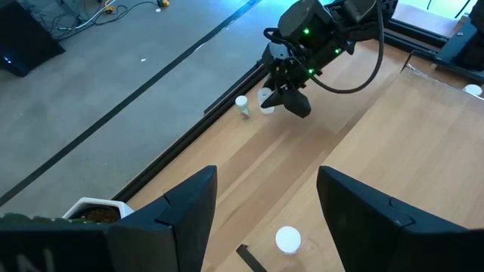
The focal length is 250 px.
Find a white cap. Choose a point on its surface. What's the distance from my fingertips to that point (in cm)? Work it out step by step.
Where the fingertips would meet: pixel (267, 181), depth ≈ 11.0 cm
White cap: pixel (288, 236), depth ≈ 25.7 cm
Forward = object depth - fingertip depth = 25.7 - 11.0 = 14.7 cm
Right of the fingertips ≈ 3.6 cm
Down from the fingertips ≈ 8.5 cm
Straight-line distance = √(forward² + right² + down²) = √(14.7² + 3.6² + 8.5²) = 17.4 cm
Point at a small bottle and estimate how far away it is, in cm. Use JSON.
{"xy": [240, 100], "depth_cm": 54.6}
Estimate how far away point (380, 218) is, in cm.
6.3
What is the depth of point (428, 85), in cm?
39.5
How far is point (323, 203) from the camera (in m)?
0.098
